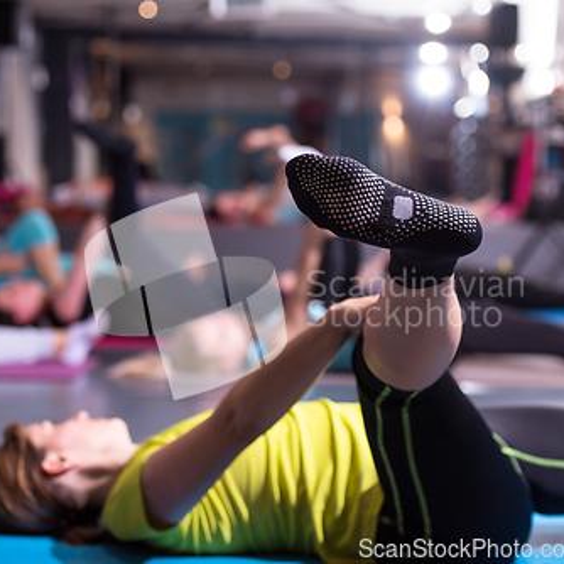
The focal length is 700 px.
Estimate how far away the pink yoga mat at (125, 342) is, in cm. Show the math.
Edge pixels: (96, 342), (156, 343)
Actual size ≈ 25.6 cm
Size in the image = √((156 - 96)² + (343 - 342)²) = 60 px
Distance = focal length × actual size / size in the image = 700 × 25.6 / 60 = 298.7 cm
